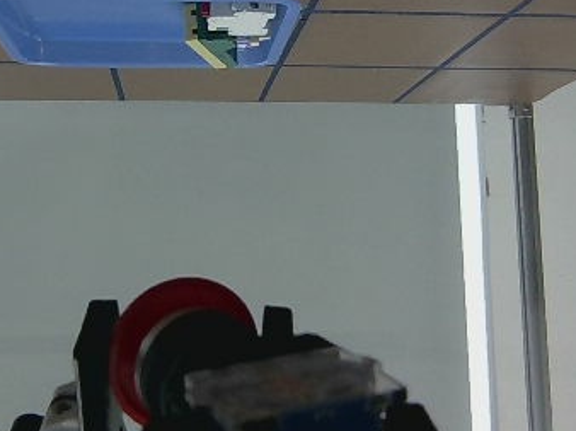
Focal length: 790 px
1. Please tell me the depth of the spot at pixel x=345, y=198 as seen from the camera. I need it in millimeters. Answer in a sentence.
The spot at pixel x=345, y=198 lies at roughly 2555 mm from the camera.
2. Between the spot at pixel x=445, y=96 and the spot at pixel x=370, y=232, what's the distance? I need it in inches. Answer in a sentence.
From the spot at pixel x=445, y=96 to the spot at pixel x=370, y=232 it is 47.7 in.
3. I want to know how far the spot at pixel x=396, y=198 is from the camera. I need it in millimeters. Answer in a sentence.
The spot at pixel x=396, y=198 lies at roughly 2575 mm from the camera.
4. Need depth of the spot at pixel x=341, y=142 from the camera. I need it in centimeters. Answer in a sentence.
The spot at pixel x=341, y=142 sits 256.1 cm from the camera.
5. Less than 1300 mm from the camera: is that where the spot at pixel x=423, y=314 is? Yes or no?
No
